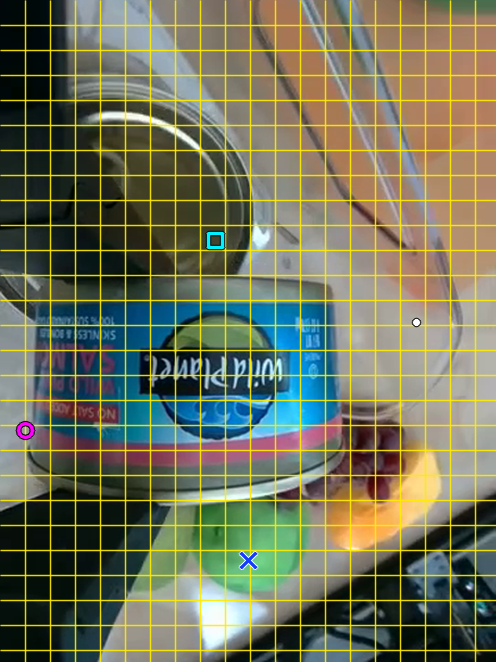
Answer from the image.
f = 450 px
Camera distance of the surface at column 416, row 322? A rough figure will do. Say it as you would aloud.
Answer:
Twenty-six centimetres
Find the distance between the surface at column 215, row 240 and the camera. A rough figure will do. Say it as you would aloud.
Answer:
Thirteen centimetres
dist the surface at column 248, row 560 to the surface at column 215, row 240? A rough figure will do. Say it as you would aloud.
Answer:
Twenty centimetres
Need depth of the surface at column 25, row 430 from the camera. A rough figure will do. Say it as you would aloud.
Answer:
Twenty-two centimetres
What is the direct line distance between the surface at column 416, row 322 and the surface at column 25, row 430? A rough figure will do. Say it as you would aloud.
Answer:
Twenty-two centimetres
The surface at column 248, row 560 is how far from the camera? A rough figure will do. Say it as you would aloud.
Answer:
Twenty-five centimetres
